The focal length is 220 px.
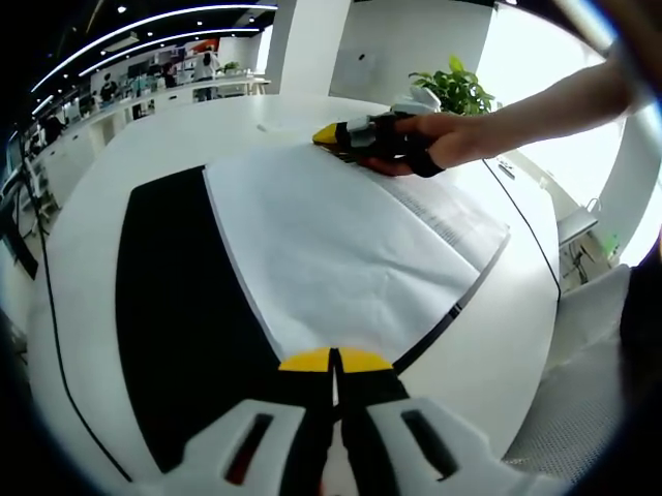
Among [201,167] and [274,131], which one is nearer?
[201,167]

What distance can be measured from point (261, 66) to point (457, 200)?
226.45 inches

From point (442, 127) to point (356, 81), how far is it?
3342 mm

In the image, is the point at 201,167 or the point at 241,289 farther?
the point at 201,167

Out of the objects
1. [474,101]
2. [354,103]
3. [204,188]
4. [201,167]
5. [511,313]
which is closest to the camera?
[511,313]

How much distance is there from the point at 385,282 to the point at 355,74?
3528 mm

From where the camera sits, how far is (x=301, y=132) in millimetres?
389

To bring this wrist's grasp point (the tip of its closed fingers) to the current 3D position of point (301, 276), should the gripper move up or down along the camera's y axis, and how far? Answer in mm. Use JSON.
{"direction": "up", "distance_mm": 38}

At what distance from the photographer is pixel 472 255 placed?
0.202 metres

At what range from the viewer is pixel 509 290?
0.189 meters

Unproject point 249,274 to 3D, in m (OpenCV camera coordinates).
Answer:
(-0.060, 0.019, 0.148)

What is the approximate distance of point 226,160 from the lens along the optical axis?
0.859 ft

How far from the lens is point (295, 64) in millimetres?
1911

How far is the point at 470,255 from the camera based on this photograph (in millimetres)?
201

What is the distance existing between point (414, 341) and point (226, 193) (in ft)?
0.734

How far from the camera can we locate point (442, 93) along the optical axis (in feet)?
1.949

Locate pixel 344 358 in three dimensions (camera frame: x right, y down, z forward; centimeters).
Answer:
(0.5, 5.1, 9.1)

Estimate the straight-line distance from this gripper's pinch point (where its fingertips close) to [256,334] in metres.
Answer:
0.052

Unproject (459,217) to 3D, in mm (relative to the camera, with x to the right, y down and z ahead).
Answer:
(165, -40, 251)

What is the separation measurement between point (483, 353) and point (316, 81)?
312.7 cm

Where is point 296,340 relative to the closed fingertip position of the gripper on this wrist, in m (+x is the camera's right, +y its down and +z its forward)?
(-0.026, -0.003, 0.006)

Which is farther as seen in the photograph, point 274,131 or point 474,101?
point 474,101

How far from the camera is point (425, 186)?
0.960 feet

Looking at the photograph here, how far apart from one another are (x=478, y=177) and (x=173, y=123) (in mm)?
838

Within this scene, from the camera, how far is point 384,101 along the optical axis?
244.9 cm

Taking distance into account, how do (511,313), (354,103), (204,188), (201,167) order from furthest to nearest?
(354,103), (201,167), (204,188), (511,313)

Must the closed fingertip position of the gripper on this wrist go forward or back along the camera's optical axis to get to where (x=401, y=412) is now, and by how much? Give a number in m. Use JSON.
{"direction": "back", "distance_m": 0.063}
